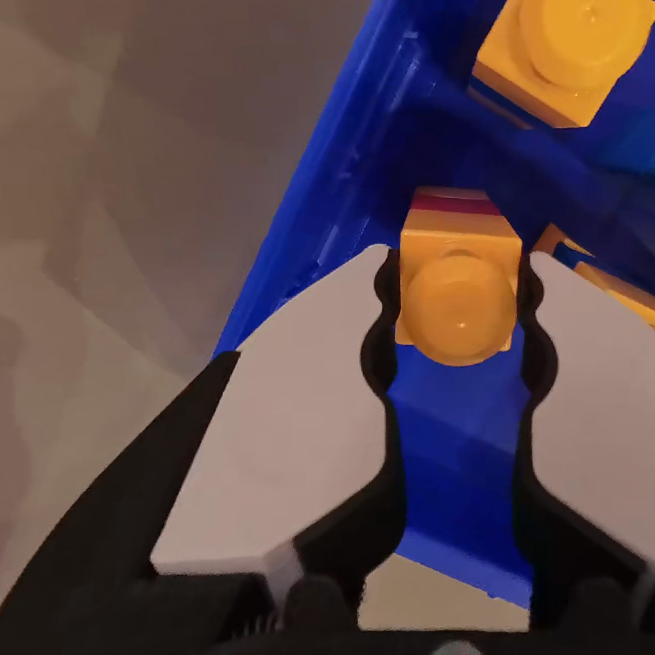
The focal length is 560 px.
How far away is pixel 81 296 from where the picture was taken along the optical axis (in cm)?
30.2

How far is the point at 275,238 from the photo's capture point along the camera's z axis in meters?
0.163

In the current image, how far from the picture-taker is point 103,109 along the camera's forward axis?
10.49 inches

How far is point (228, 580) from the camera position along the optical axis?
6.8cm

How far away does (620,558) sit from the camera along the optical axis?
0.060m

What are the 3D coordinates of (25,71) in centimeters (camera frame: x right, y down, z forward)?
(-12.2, -11.2, 26.8)

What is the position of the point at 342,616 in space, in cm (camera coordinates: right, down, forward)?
(0.3, 3.0, 6.1)

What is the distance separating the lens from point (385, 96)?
0.172m

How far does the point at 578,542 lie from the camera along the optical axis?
6.5 centimetres

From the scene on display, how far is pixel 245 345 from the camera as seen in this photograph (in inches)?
4.00

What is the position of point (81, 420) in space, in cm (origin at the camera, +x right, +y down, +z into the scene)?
(-11.7, 4.5, 32.7)

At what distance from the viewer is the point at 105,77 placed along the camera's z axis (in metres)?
0.261
